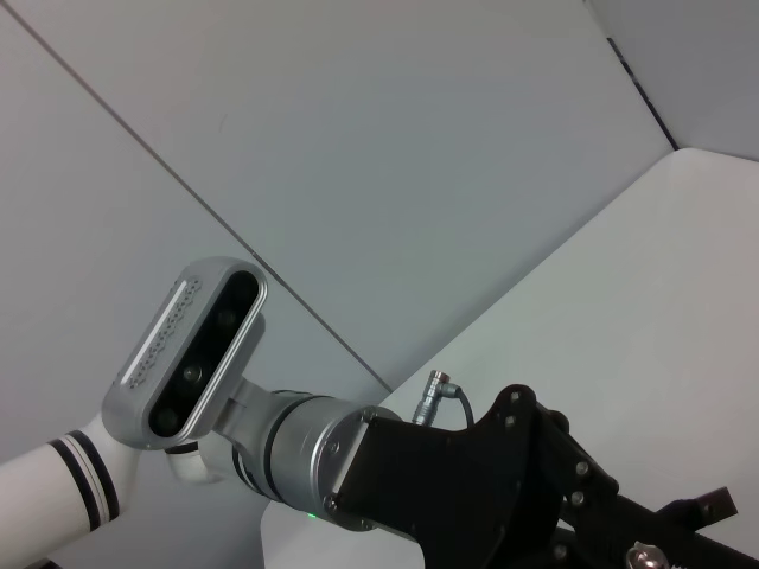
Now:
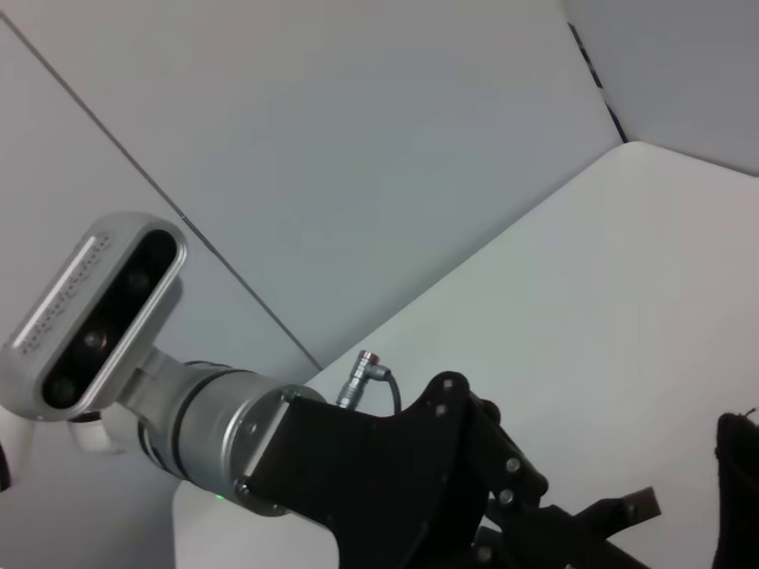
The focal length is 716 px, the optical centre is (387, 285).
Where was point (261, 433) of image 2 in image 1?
[344, 452]
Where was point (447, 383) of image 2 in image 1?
[514, 395]
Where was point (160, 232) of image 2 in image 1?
[243, 273]
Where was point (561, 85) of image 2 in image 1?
[607, 99]
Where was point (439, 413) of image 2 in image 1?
[508, 424]
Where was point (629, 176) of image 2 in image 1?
[683, 182]
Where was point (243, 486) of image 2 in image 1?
[332, 503]
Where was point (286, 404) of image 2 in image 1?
[365, 425]
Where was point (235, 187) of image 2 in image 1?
[298, 223]
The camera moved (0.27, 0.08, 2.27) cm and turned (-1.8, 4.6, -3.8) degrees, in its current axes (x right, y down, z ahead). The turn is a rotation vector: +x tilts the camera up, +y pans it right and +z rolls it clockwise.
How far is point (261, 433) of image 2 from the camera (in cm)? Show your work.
Match in image 1: (344, 452)
Lens distortion: small
Without the rotation = (344, 452) rotated by (1.8, -4.6, 3.8) degrees = (276, 425)
Parallax in x = 276 - 261 = 15 px
Pixels from centre = 276 - 387 = -111 px
Depth = (focal length * move right - pixels from centre * move ahead) / parallax = (716 * 0.27 - (-111) * 2.27) / 15 = (193.32 - (-251.97)) / 15 = 445.29 / 15 = 29.7 cm
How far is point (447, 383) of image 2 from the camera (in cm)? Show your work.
Match in image 1: (514, 395)
Lens distortion: small
Without the rotation = (514, 395) rotated by (1.8, -4.6, 3.8) degrees = (448, 377)
Parallax in y = 377 - 383 = -6 px, too small to triangulate
Depth by eye: about 25.7 cm
